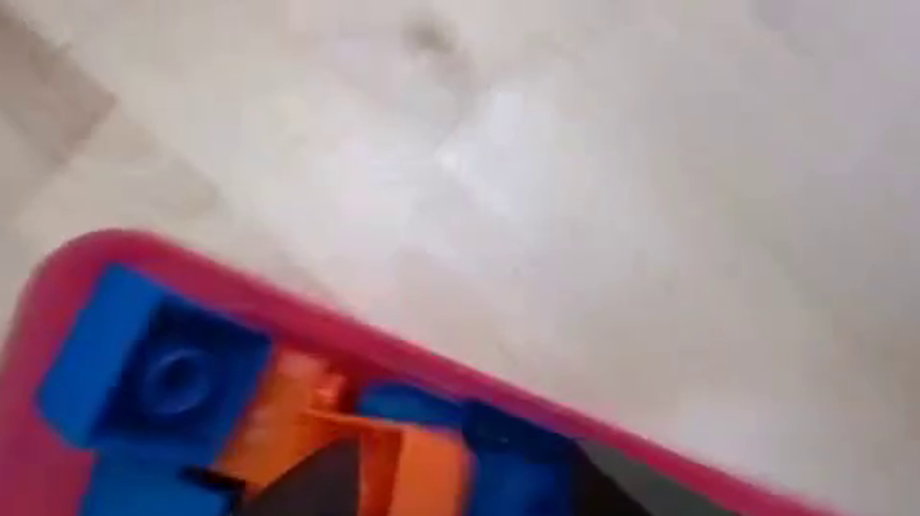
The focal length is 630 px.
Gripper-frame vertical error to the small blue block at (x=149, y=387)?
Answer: up: 0.9 cm
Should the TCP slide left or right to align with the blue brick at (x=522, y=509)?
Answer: right
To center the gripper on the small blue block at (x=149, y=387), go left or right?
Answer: left
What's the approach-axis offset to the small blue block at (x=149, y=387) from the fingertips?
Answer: 1.0 cm
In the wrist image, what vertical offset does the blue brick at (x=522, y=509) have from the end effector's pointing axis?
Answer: down: 1.4 cm
